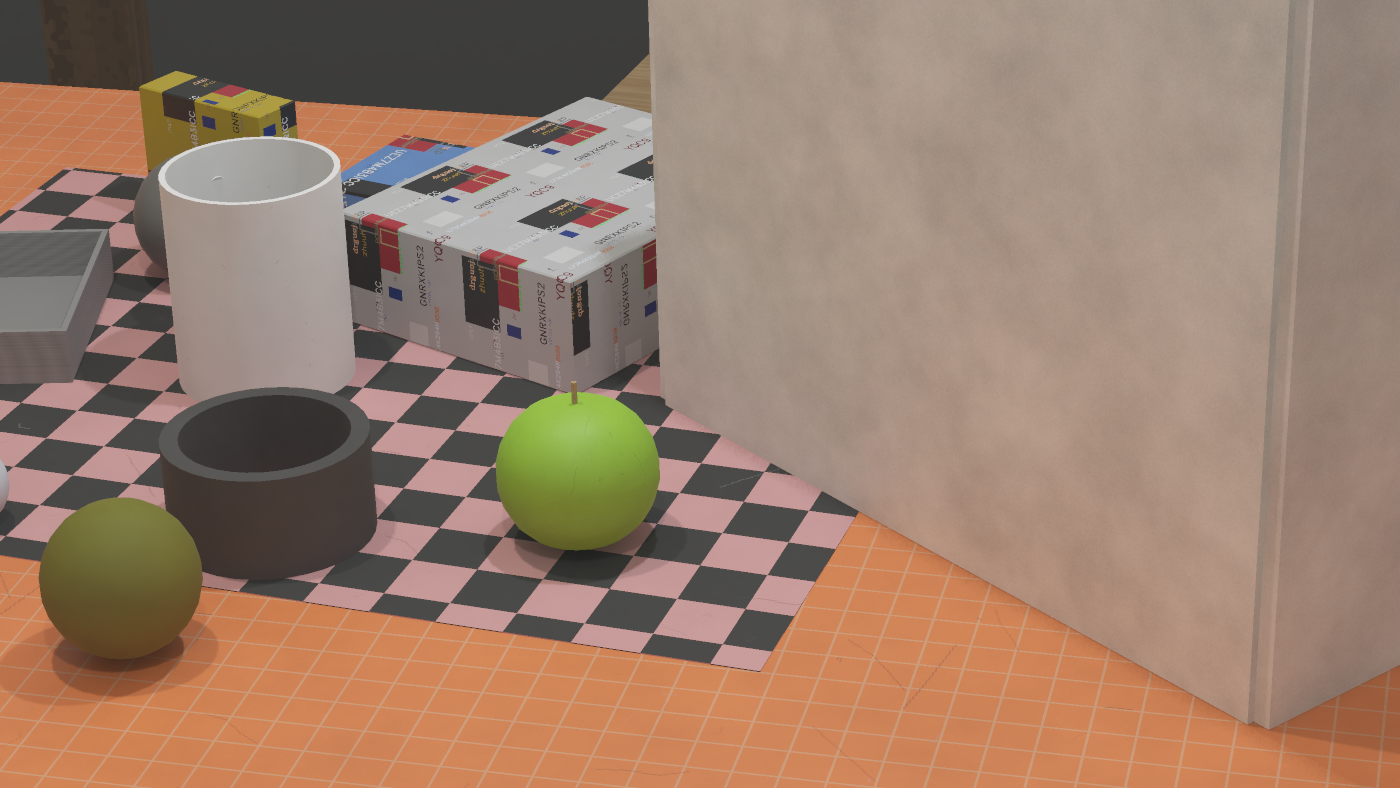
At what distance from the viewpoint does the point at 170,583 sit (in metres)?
1.325

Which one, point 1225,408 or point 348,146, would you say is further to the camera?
point 348,146

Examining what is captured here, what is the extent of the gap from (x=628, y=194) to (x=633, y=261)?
6.9cm

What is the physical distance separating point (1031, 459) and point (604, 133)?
0.442 metres

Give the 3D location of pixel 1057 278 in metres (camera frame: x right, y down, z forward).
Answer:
(0.143, -0.046, 1.300)

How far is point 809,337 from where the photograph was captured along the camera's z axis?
4.747 ft

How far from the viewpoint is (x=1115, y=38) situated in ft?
4.045

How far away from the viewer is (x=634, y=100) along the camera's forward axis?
2689 mm

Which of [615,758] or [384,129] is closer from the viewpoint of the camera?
[615,758]

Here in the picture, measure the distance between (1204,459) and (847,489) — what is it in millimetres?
235

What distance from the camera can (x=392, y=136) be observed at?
1.882m

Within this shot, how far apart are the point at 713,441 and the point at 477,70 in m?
2.617

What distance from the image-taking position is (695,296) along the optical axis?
151.0 centimetres

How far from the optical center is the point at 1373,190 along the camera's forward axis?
1209mm

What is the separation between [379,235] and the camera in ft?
5.292

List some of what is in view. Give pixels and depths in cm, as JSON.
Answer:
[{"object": "mug", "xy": [258, 266], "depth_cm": 152.8}, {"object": "box", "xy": [521, 250], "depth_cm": 157.6}]

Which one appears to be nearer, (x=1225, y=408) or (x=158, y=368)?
(x=1225, y=408)

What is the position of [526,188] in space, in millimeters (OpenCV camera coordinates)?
(-88, -104, 1646)
